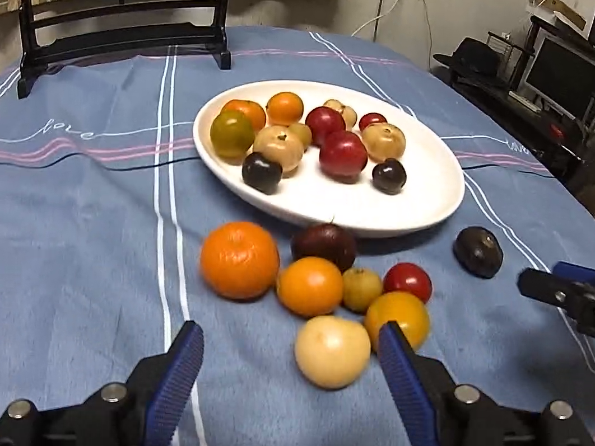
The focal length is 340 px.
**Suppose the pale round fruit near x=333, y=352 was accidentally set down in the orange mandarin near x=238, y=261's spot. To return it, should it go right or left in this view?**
right

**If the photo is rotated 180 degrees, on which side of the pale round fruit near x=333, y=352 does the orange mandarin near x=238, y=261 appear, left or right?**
right

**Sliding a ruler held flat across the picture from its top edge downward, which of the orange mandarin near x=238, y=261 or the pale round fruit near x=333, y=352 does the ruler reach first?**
the orange mandarin

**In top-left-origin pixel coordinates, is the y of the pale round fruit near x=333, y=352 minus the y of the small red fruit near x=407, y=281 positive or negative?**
positive

